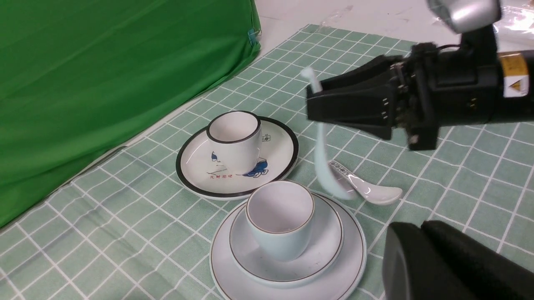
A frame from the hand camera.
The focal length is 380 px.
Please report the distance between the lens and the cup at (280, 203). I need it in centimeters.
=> 41.9
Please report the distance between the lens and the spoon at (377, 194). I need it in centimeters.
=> 49.0
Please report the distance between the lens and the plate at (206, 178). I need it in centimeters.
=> 56.1
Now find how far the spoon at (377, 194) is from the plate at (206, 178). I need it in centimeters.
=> 24.5
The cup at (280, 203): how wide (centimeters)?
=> 6.7
